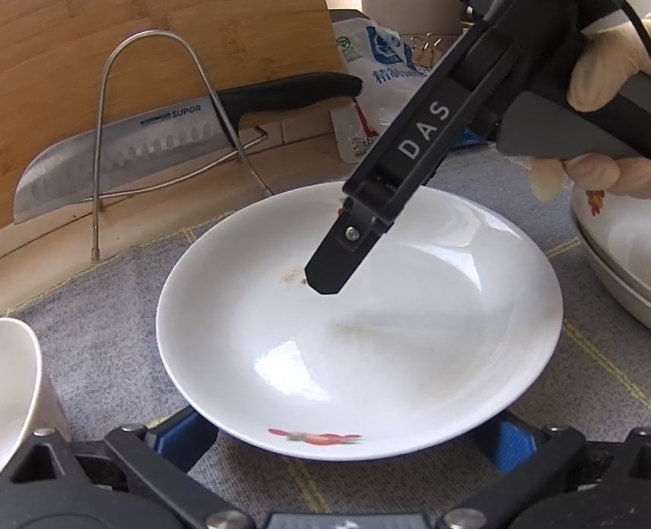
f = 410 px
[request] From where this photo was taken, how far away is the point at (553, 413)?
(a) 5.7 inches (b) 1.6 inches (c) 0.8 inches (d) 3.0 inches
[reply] (a)
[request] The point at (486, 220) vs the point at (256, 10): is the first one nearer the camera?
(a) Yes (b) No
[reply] (a)
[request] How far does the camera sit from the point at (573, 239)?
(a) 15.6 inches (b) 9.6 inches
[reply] (b)
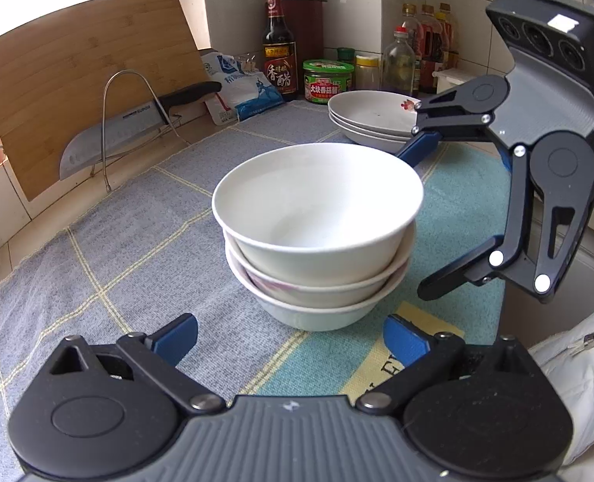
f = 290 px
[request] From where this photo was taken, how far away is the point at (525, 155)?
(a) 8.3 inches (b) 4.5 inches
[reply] (b)
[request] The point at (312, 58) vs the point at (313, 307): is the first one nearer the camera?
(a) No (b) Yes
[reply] (a)
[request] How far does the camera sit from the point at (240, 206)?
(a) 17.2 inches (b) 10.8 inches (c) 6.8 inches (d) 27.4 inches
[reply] (c)
